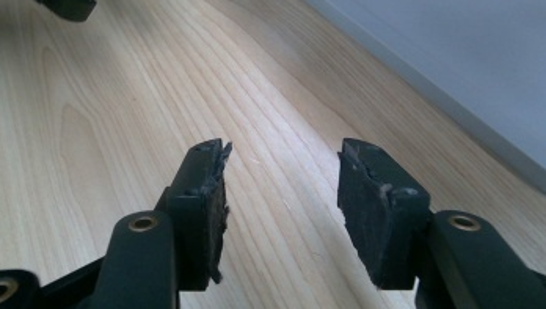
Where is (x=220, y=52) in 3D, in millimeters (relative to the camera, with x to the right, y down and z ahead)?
(-30, -59, 195)

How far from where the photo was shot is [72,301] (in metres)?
0.062

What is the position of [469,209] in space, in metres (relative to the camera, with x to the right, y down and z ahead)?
(0.078, 0.022, 0.139)

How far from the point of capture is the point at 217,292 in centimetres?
14.5

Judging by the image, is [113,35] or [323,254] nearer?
[323,254]

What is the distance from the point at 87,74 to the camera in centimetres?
20.9

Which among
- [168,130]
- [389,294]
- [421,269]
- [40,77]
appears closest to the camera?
[421,269]

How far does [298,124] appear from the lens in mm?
168

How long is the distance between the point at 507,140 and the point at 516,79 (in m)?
0.031

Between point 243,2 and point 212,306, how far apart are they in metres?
0.170

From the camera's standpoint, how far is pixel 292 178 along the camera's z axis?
158 mm

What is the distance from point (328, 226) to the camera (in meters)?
0.147

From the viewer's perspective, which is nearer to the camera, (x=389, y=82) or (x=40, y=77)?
(x=389, y=82)

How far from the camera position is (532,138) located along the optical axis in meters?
0.138

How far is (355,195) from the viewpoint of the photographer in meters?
0.093

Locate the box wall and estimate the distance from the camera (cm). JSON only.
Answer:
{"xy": [457, 38], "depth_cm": 16.2}

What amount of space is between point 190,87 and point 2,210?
127 millimetres

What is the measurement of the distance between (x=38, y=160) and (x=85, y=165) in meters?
0.034
